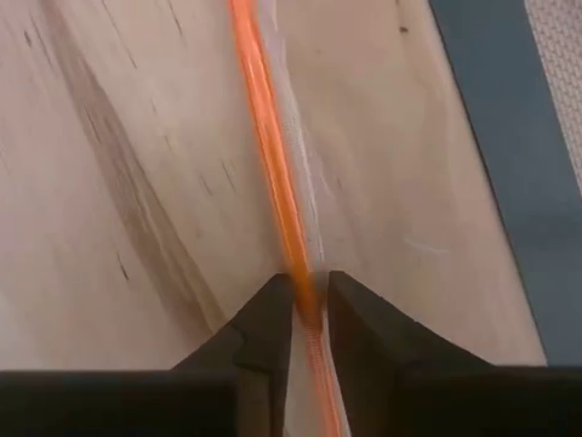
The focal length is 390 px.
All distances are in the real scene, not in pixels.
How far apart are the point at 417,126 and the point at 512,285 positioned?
0.05 metres

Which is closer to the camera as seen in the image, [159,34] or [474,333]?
[159,34]

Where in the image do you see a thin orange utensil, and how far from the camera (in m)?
(267, 145), 0.098 m

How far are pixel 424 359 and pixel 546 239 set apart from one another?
0.253 feet

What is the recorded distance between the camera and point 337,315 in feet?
0.30

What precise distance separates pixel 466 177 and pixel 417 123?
2.0cm

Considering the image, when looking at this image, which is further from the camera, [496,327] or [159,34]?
[496,327]

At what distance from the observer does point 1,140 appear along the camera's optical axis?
0.306 ft

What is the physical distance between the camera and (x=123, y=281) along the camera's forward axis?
101mm

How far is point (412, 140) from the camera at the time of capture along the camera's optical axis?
0.11 meters

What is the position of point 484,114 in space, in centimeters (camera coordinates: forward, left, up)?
(10.9, -5.2, 2.8)

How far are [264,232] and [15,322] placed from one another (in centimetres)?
7.0

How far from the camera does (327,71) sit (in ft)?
0.33

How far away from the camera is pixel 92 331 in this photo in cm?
10.3

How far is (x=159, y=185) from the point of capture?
98 millimetres

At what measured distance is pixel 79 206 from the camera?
0.321 ft

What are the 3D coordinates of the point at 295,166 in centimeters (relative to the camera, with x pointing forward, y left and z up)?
(10.2, -0.1, 1.3)
